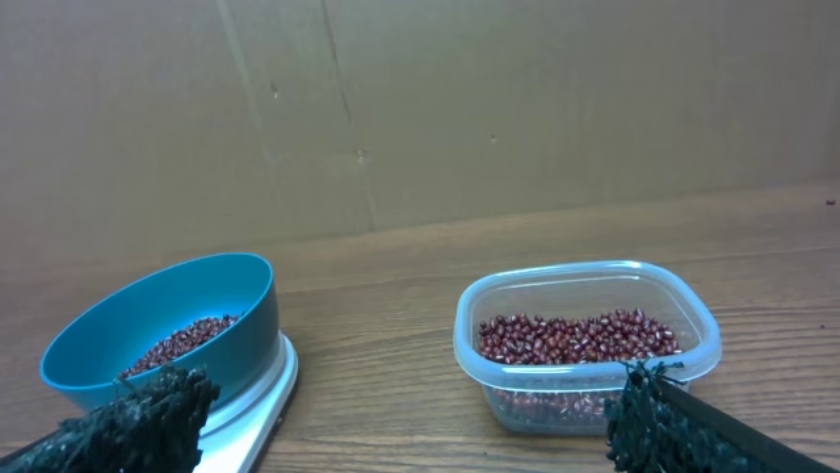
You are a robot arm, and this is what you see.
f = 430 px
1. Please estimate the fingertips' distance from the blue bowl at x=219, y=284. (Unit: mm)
approx. 366 millimeters
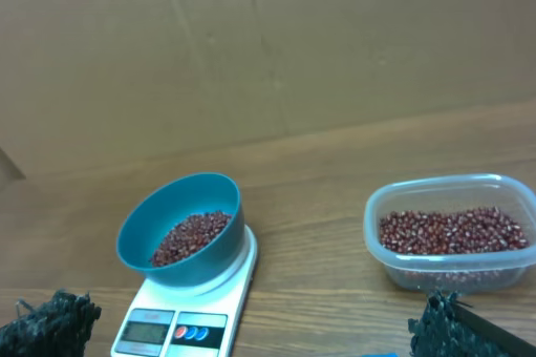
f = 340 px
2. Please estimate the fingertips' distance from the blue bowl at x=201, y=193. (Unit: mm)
approx. 413 millimeters
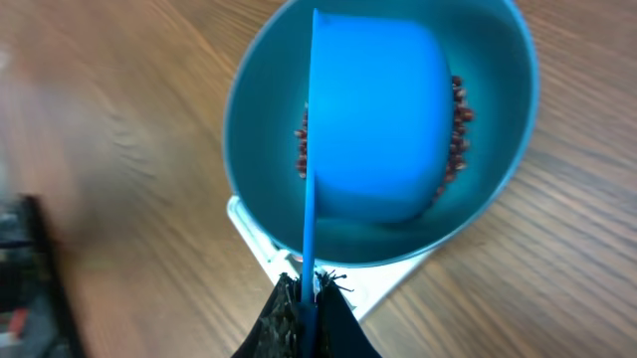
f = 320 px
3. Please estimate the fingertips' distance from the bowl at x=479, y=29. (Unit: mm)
approx. 157 millimeters
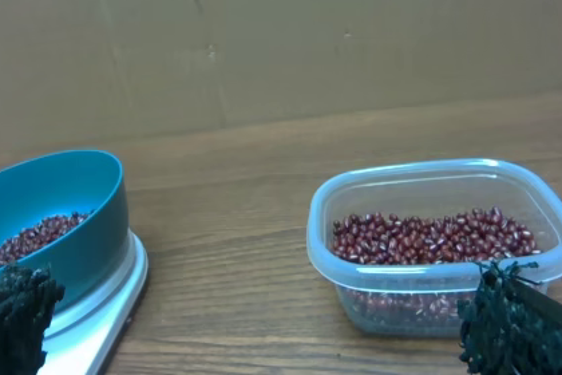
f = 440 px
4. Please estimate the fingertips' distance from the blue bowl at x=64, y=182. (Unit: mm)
approx. 368 millimeters
